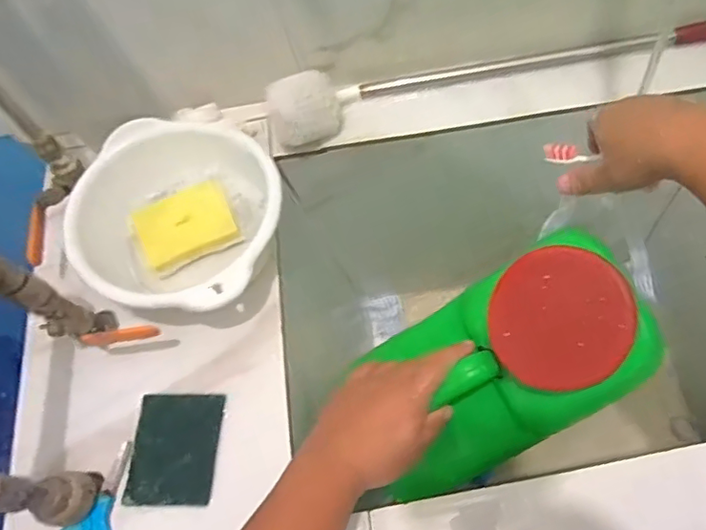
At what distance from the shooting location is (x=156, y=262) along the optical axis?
600 mm

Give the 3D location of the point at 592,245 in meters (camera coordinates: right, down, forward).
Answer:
(0.208, -0.017, 0.447)

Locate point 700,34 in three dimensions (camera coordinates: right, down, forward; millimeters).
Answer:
(445, -295, 658)

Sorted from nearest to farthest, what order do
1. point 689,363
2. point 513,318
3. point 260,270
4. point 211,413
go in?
point 513,318
point 211,413
point 260,270
point 689,363

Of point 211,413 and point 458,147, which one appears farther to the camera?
point 458,147

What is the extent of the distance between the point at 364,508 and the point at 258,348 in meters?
0.199

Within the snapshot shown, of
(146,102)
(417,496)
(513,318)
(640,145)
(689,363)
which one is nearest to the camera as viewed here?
(640,145)

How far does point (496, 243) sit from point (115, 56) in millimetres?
460

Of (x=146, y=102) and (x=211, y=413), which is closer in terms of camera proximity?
(x=211, y=413)

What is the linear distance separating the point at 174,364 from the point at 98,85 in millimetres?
304

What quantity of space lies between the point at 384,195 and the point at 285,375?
10.42 inches

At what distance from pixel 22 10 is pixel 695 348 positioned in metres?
0.897

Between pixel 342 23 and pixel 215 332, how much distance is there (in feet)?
1.179

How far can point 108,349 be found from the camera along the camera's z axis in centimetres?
60.9

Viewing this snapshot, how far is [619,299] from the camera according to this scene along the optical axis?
1.326ft

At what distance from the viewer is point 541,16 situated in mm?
604

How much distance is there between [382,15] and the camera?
61.5 centimetres

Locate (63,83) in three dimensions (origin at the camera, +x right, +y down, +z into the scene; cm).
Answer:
(-28.4, -17.9, 63.2)

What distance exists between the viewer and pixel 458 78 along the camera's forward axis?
2.198 ft

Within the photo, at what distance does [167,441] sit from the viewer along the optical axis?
1.782ft

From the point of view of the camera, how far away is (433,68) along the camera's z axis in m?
0.668

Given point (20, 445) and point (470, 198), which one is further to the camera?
point (470, 198)

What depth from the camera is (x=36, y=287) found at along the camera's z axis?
527mm
